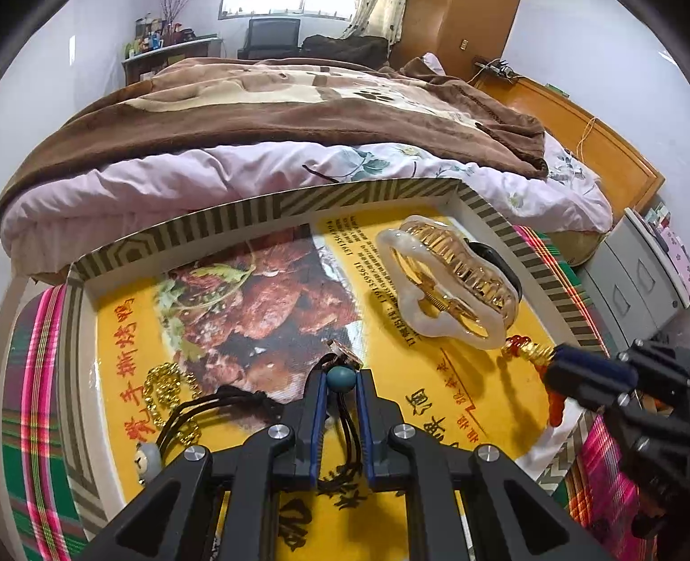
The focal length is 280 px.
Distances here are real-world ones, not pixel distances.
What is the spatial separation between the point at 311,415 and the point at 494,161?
76.3cm

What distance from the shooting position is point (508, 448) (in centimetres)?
11.9

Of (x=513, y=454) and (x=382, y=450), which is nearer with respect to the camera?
(x=382, y=450)

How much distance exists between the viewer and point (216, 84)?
1.819 ft

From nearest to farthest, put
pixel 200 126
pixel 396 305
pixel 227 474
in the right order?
pixel 227 474 < pixel 396 305 < pixel 200 126

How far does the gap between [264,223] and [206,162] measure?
279mm

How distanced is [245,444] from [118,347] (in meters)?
0.116

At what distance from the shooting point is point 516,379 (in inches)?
5.93

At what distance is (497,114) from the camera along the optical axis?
1002 millimetres

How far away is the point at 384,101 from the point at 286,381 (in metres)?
0.930

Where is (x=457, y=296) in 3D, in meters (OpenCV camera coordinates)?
(0.057, 0.007, 0.132)

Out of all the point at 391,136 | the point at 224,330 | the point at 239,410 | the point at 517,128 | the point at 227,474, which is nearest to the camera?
the point at 227,474

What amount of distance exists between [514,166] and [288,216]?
74.9 cm

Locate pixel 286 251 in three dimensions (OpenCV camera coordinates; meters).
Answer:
(-0.040, -0.020, 0.184)

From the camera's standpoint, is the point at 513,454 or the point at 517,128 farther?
the point at 517,128

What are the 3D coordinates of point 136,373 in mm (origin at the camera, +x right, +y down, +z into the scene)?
(-114, 47, 112)

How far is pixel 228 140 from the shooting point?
0.391 meters

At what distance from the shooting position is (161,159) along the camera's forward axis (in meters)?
0.334

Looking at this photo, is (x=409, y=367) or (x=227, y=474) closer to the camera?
(x=227, y=474)

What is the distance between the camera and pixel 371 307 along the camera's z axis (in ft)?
0.540

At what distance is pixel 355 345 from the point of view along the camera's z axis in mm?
147

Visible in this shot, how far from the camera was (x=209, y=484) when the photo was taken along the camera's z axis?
0.055m

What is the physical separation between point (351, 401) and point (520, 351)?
11.1 centimetres
